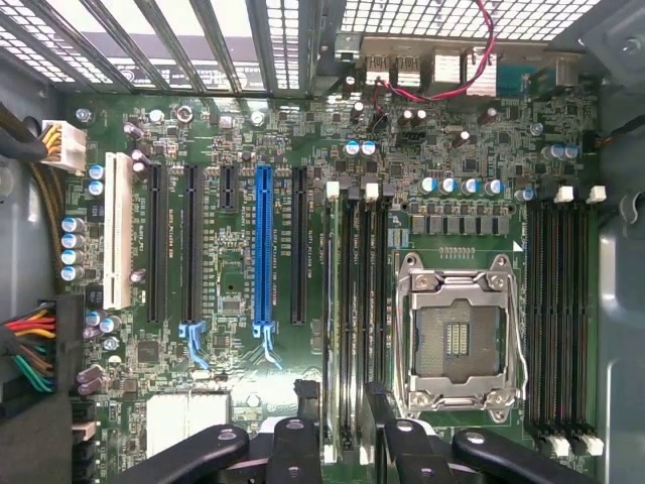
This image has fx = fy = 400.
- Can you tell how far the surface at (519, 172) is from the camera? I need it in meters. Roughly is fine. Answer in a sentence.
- Along the camera's viewing axis, the surface at (519, 172) is 0.24 m out.
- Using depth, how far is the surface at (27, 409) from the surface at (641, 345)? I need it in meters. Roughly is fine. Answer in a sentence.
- distance from the surface at (27, 409) to the surface at (641, 345) is roughly 0.31 m
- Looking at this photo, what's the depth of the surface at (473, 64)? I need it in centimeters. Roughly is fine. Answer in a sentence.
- The surface at (473, 64) lies at roughly 21 cm from the camera.
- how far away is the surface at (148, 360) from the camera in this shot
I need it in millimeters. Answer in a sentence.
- Seen from the camera, the surface at (148, 360) lies at a depth of 230 mm.
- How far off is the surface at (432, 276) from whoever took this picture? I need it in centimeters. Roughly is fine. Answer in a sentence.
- Along the camera's viewing axis, the surface at (432, 276) is 24 cm out.
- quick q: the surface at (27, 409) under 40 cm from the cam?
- Yes
